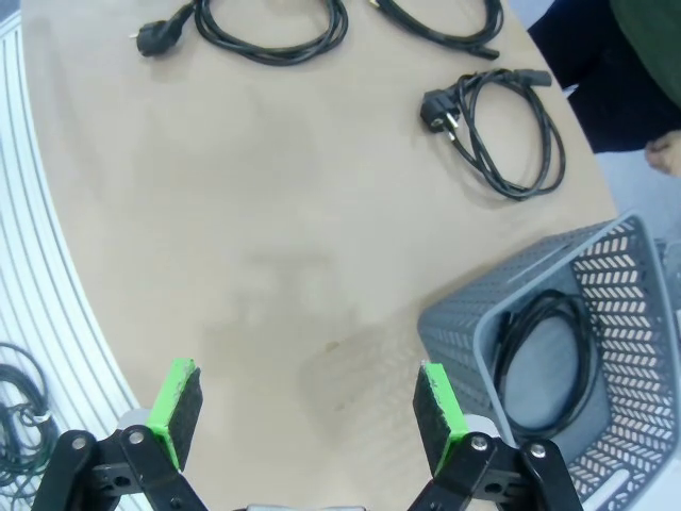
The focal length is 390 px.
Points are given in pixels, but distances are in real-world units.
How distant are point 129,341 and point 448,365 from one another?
0.286 metres

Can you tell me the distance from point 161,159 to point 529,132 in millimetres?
398

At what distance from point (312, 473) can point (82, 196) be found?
1.137ft

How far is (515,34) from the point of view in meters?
0.405

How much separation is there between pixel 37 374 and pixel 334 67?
0.440 m

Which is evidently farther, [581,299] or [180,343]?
[581,299]

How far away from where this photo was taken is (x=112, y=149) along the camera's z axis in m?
0.317

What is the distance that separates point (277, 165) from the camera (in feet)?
1.132

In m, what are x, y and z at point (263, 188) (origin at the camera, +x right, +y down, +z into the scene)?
(-0.070, -0.068, 0.342)

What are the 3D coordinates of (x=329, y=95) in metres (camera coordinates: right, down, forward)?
(-0.011, -0.166, 0.357)

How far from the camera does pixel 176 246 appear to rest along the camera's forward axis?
0.326 meters

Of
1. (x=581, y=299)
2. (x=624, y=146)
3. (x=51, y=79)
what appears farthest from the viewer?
(x=624, y=146)

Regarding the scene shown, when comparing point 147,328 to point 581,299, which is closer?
point 147,328

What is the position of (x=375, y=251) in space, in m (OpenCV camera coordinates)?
(0.032, -0.011, 0.357)

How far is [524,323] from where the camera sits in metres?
0.359

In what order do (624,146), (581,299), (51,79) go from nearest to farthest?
(51,79) → (581,299) → (624,146)

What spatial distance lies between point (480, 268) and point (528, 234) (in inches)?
2.95

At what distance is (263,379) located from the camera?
33.4cm

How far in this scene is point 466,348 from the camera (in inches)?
10.08

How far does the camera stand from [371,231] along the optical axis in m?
0.358

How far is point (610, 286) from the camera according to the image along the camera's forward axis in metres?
0.346

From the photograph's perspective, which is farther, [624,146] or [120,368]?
[624,146]

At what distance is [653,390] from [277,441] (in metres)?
0.416
